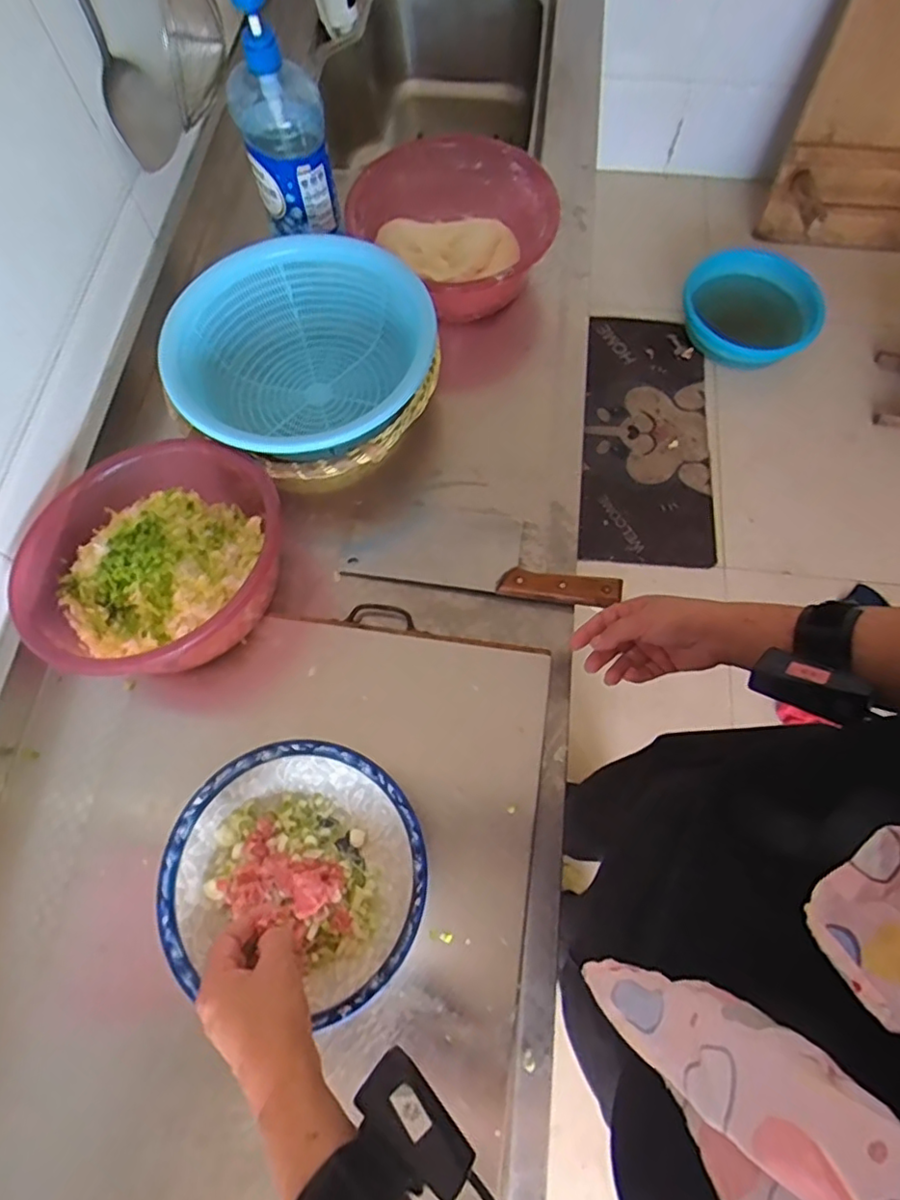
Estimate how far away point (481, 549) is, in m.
0.623
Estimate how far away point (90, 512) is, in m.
0.545
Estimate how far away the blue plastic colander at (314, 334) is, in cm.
67.5
